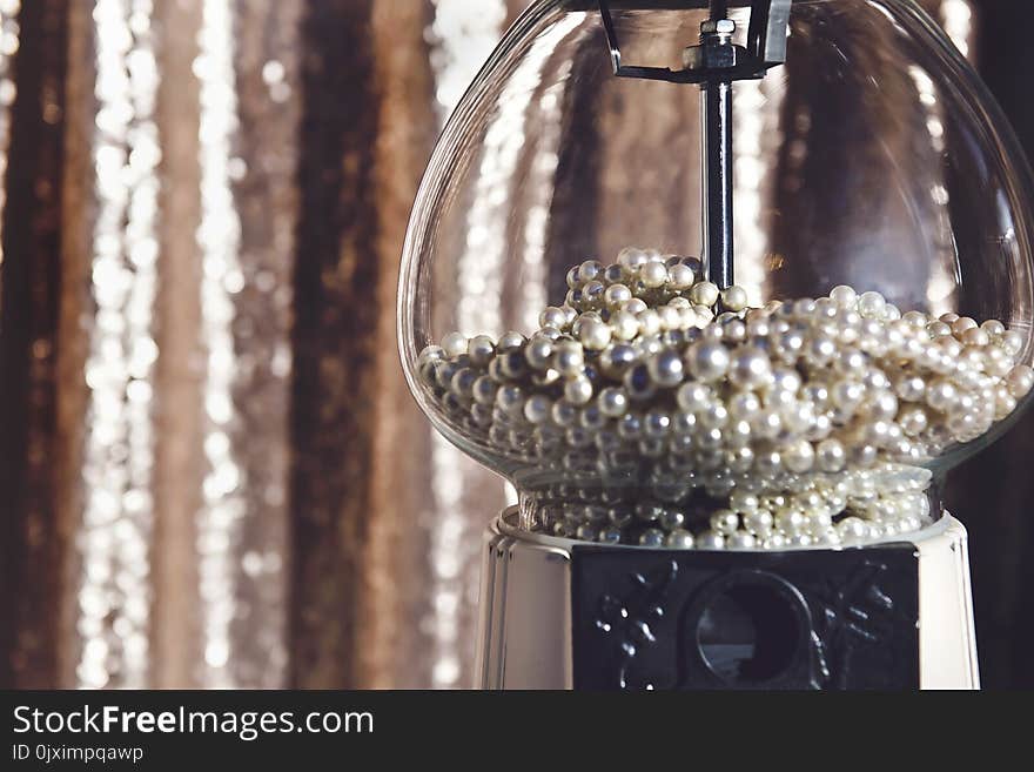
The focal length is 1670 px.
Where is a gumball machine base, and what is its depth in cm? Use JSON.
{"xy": [726, 613], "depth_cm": 43.5}
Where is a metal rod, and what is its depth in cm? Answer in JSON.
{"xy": [718, 181], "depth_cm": 49.3}
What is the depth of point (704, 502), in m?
0.442
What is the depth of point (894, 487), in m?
0.454
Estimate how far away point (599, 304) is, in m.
0.472
